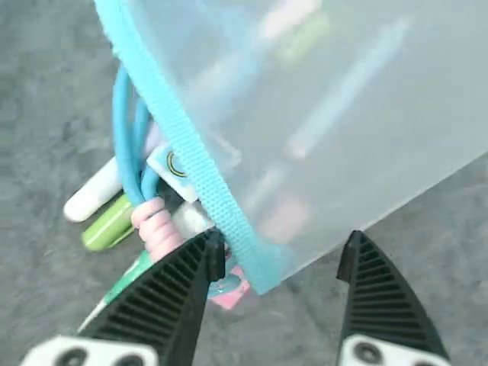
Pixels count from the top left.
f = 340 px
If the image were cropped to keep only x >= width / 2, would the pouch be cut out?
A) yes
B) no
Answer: B
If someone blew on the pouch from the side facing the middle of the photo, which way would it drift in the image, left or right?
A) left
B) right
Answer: B
